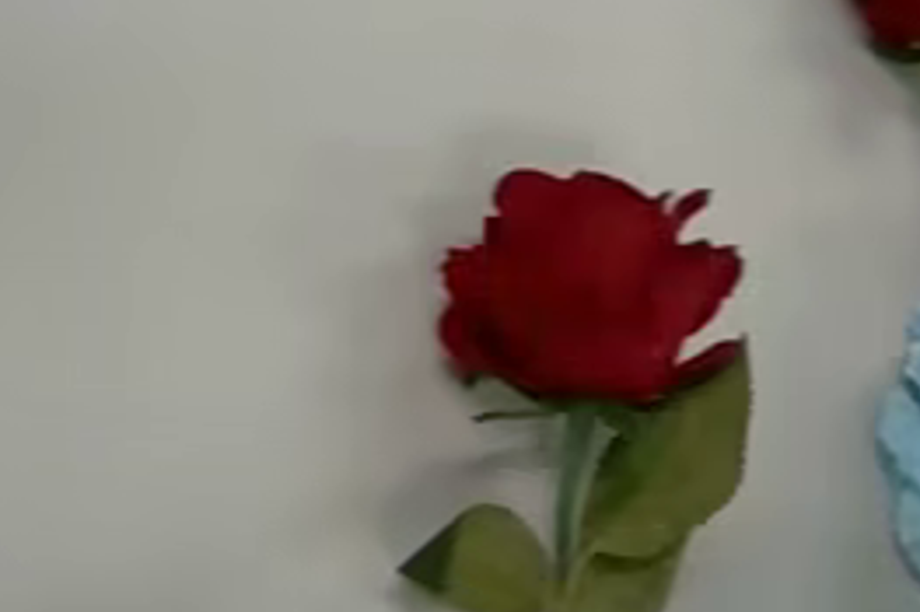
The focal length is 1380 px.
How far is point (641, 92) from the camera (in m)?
0.480
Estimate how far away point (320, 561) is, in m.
0.369
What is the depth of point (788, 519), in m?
0.467
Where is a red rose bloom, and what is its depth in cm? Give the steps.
Position in the image: (585, 281)
Edge pixels: (447, 278), (730, 293)
Size in the image = sqrt((730 - 447)**2 + (293 - 278)**2) = 283 px
Real size ~ 8.2 cm
Depth = focal length * real size / size in the image = 1380 * 8.2 / 283 = 40.0 cm
